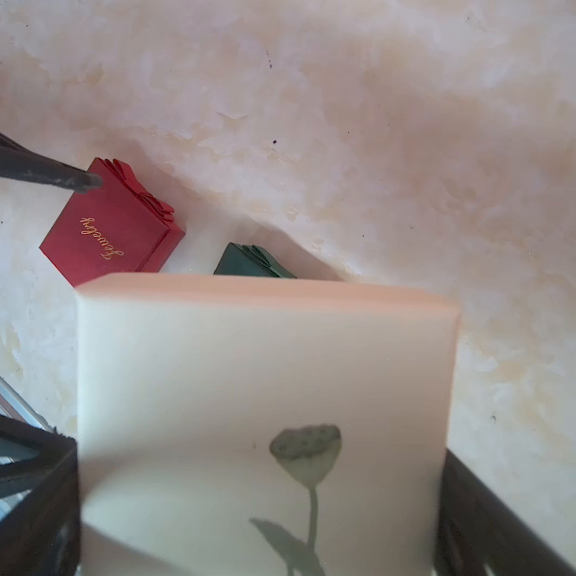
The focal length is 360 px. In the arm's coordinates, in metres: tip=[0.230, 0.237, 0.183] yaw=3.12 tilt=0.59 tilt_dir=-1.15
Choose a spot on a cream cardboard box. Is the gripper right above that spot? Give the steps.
Cream cardboard box: pixel (264, 395)
Spot straight below the gripper: (255, 469)
Gap right in the image ≈ 0.008 m
Gap up in the image ≈ 0.024 m
Image right, in the arm's axes = (cos(yaw), sin(yaw)) = (cos(3.12), sin(3.12)) = (-1.000, 0.022)
Image up, in the arm's axes = (-sin(yaw), cos(yaw)) = (-0.022, -1.000)
Move = gap right × image right + gap up × image up = 0.008 × (-1.000, 0.022) + 0.024 × (-0.022, -1.000) = (-0.009, -0.024) m
Goal = tip + move = (0.230, 0.237) + (-0.009, -0.024) = (0.221, 0.213) m
Length of the move = √((-0.009)² + (-0.024)²) = 0.026 m
Lined up (within 0.02 m)? 0.026 ≥ 0.02, so no
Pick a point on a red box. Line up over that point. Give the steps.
Red box: pixel (116, 230)
Spot straight below the gripper: (255, 469)
Gap right in the image ≈ -0.145 m
Gap up in the image ≈ 0.082 m
Image right, in the arm's axes = (cos(yaw), sin(yaw)) = (cos(3.12), sin(3.12)) = (-1.000, 0.022)
Image up, in the arm's axes = (-sin(yaw), cos(yaw)) = (-0.022, -1.000)
Move = gap right × image right + gap up × image up = -0.145 × (-1.000, 0.022) + 0.082 × (-0.022, -1.000) = (0.143, -0.085) m
Goal = tip + move = (0.230, 0.237) + (0.143, -0.085) = (0.373, 0.152) m
Length of the move = √(0.143² + (-0.085)²) = 0.166 m
Lined up before the move (within 0.02 m)? 0.166 ≥ 0.02, so no
